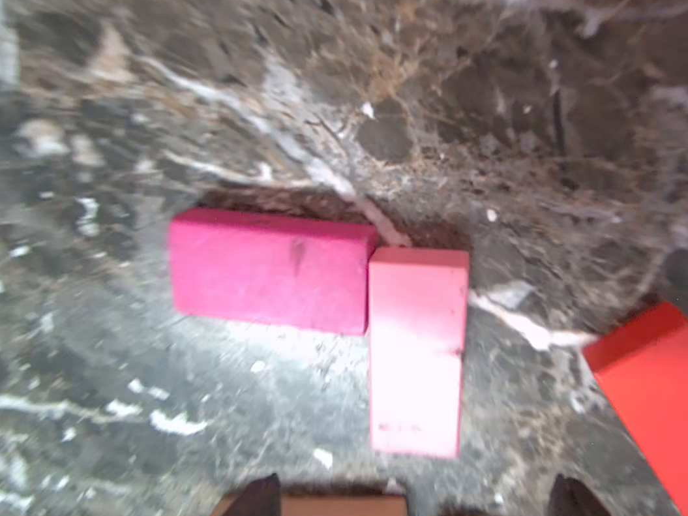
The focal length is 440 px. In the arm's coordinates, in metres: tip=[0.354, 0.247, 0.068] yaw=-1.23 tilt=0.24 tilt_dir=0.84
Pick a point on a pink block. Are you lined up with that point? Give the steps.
Pink block: pixel (418, 351)
Spot straight below the gripper: (428, 390)
Gap right in the image ≈ -0.003 m
Gap up in the image ≈ 0.013 m
Image right, in the arm's axes = (cos(yaw), sin(yaw)) = (cos(-1.23), sin(-1.23)) = (0.334, -0.942)
Image up, in the arm's axes = (-sin(yaw), cos(yaw)) = (0.942, 0.334)
Move = gap right * image right + gap up * image up = -0.003 * (0.334, -0.942) + 0.013 * (0.942, 0.334) = (0.011, 0.007) m
Goal = tip + move = (0.354, 0.247) + (0.011, 0.007) = (0.365, 0.254) m
Distance to move = sqrt(0.011^2 + 0.007^2) = 0.013 m
Lined up (within 0.02 m)? 0.013 < 0.02, so yes
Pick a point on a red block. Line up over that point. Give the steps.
Red block: pixel (681, 411)
Spot straight below the gripper: (428, 390)
Gap right in the image ≈ 0.074 m
Gap up in the image ≈ -0.002 m
Image right, in the arm's axes = (cos(yaw), sin(yaw)) = (cos(-1.23), sin(-1.23)) = (0.334, -0.942)
Image up, in the arm's axes = (-sin(yaw), cos(yaw)) = (0.942, 0.334)
Move = gap right * image right + gap up * image up = 0.074 * (0.334, -0.942) + (-0.002) * (0.942, 0.334) = (0.023, -0.070) m
Goal = tip + move = (0.354, 0.247) + (0.023, -0.070) = (0.377, 0.177) m
Distance to move = sqrt(0.023^2 + (-0.070)^2) = 0.074 m
Lined up before moving (within 0.02 m)? 0.074 >= 0.02, so no
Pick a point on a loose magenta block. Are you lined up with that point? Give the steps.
Loose magenta block: pixel (267, 269)
Spot straight below the gripper: (428, 390)
Gap right in the image ≈ -0.048 m
Gap up in the image ≈ 0.035 m
Image right, in the arm's axes = (cos(yaw), sin(yaw)) = (cos(-1.23), sin(-1.23)) = (0.334, -0.942)
Image up, in the arm's axes = (-sin(yaw), cos(yaw)) = (0.942, 0.334)
Move = gap right * image right + gap up * image up = -0.048 * (0.334, -0.942) + 0.035 * (0.942, 0.334) = (0.017, 0.057) m
Goal = tip + move = (0.354, 0.247) + (0.017, 0.057) = (0.371, 0.304) m
Distance to move = sqrt(0.017^2 + 0.057^2) = 0.059 m
Lined up (within 0.02 m)? 0.059 >= 0.02, so no
